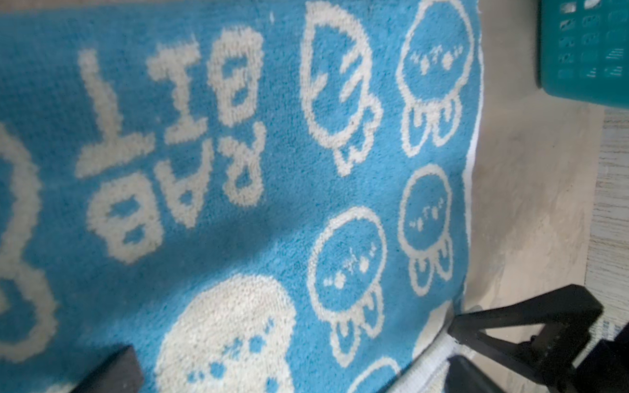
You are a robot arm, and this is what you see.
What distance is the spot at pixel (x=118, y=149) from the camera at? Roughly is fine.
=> Close to 3 inches.
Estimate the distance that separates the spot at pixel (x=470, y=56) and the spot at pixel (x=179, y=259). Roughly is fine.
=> Around 7 inches, point to point.
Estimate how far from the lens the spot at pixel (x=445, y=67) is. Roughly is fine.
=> About 7 inches.
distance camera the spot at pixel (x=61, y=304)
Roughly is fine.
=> The camera is 3 inches from the spot at pixel (x=61, y=304).
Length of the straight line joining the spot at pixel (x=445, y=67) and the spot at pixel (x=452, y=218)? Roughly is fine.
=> Best guess: 3 inches.
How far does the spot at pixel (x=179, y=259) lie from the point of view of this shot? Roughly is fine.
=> Close to 4 inches.
